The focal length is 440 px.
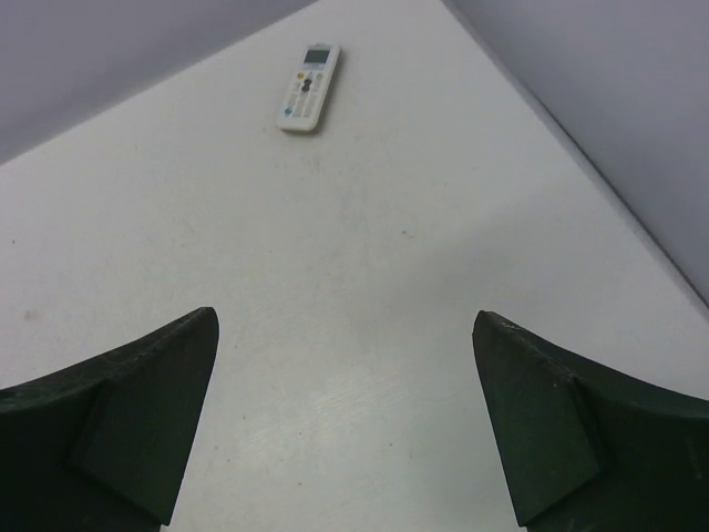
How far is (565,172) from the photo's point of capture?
42.8cm

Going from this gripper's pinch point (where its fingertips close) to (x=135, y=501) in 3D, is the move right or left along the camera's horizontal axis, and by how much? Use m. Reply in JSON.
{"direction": "left", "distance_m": 0.044}

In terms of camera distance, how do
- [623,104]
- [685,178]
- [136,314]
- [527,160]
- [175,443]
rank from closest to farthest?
[175,443], [685,178], [623,104], [527,160], [136,314]

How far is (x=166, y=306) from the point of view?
469 mm

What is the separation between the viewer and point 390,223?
448 mm

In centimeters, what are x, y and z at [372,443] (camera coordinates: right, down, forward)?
(1.8, 15.5, 37.5)

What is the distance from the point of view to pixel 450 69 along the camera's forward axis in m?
0.50

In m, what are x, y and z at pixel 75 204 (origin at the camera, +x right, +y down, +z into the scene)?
(-0.353, -0.077, 0.552)

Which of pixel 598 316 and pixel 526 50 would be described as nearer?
pixel 598 316

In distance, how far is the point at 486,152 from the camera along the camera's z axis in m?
0.46

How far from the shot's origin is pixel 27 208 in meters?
0.57

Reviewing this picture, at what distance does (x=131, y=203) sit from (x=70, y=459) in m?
0.52

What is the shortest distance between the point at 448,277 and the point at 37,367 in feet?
1.49

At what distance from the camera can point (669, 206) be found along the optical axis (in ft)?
1.26

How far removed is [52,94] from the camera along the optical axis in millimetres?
594

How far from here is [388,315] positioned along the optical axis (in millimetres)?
414

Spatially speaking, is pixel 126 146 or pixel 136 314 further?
pixel 126 146

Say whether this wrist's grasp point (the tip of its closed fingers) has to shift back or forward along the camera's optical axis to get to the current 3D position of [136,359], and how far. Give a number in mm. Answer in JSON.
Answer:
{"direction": "back", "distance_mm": 54}

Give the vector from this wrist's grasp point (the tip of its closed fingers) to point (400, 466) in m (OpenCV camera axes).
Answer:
(0.043, 0.150, 0.215)

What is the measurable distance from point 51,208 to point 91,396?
597mm

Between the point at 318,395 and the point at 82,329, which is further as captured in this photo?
the point at 82,329

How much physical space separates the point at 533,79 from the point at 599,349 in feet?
0.98

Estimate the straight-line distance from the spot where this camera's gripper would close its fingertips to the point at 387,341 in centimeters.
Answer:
26.3

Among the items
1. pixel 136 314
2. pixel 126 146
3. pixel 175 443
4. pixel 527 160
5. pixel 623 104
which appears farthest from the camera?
pixel 126 146

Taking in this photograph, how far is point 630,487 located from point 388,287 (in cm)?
35.8

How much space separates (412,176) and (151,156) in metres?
0.34

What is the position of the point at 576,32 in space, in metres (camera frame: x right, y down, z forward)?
(0.209, -0.216, 0.401)
